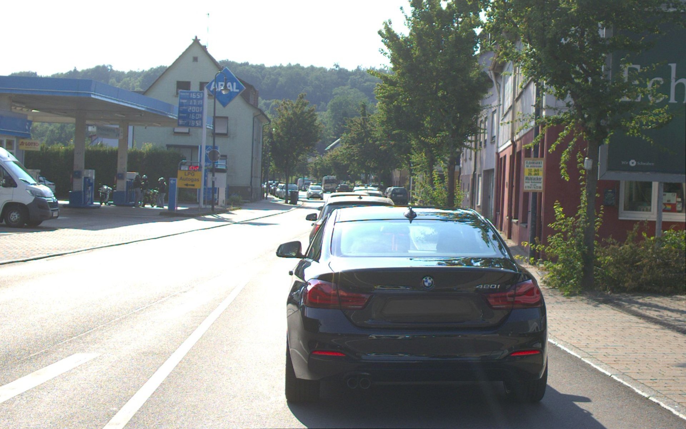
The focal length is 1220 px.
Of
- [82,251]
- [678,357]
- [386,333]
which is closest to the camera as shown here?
[386,333]

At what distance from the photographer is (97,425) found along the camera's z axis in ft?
25.6

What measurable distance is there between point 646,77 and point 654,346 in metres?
7.98

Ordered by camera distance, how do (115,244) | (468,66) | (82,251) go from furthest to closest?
(468,66) > (115,244) > (82,251)

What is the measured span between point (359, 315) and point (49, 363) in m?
4.07

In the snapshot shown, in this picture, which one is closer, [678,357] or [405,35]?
[678,357]

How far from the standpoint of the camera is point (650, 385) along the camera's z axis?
31.3 ft

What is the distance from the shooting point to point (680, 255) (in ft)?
58.3

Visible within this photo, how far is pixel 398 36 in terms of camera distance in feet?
118

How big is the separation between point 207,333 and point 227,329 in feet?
1.81

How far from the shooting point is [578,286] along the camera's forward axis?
1873cm

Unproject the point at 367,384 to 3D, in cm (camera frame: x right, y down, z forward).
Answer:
(16, 103, 733)

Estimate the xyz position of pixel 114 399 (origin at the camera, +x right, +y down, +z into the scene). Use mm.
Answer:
(-1608, 1340, 8715)

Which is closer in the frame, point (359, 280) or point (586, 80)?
point (359, 280)

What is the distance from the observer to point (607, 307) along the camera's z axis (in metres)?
16.2

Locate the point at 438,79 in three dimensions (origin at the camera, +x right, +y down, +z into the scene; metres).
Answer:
(2.79, -3.73, 35.10)

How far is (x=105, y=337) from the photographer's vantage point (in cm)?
1265

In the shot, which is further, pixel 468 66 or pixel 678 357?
pixel 468 66

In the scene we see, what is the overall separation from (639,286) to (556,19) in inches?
158

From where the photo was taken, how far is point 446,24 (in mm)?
35379

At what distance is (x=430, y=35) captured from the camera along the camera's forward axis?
34734mm

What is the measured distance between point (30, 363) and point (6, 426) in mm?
2709

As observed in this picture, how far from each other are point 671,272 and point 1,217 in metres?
27.1
